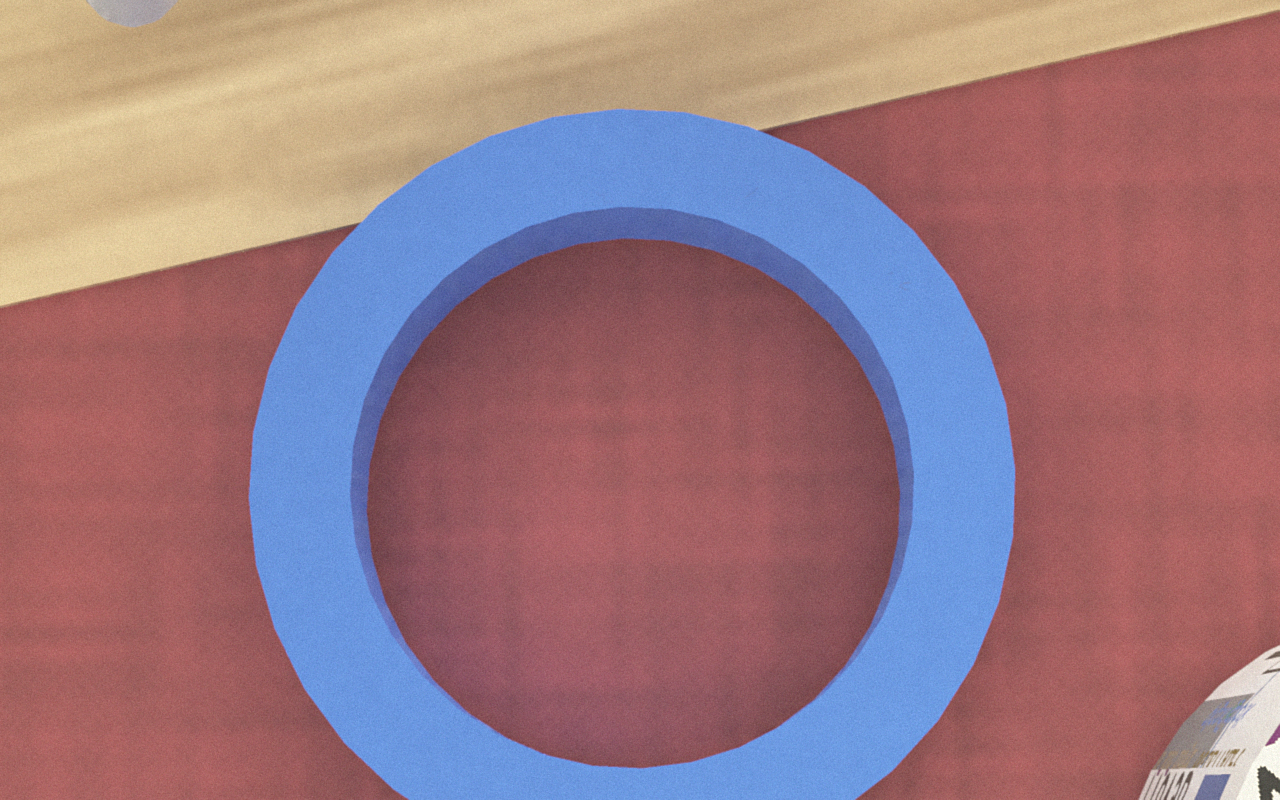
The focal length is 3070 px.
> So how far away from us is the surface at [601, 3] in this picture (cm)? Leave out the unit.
45
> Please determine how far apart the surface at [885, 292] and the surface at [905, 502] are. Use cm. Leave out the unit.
3
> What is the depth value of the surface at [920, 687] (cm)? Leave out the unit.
41
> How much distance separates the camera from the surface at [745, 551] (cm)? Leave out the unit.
44
